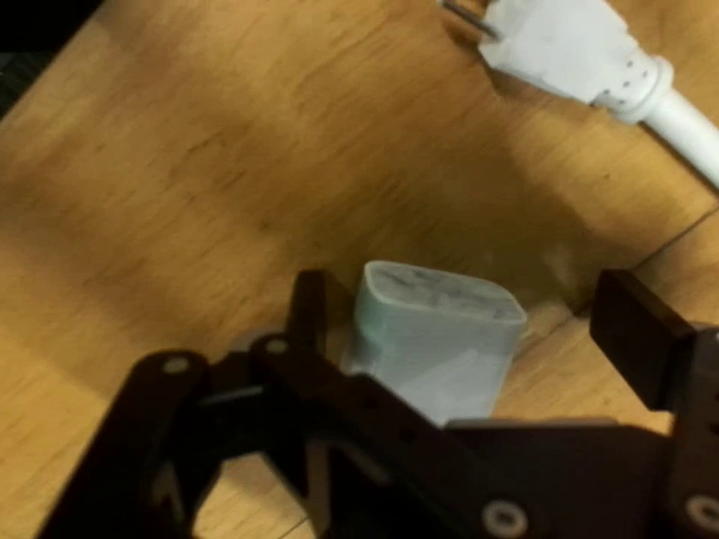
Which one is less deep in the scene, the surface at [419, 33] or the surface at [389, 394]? surface at [389, 394]
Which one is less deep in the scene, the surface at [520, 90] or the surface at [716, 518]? surface at [716, 518]
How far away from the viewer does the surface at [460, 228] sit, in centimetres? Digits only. 15.0
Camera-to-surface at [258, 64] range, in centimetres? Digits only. 13.0
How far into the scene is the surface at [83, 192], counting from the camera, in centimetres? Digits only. 13.9
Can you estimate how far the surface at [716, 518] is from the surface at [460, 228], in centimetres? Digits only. 9.5
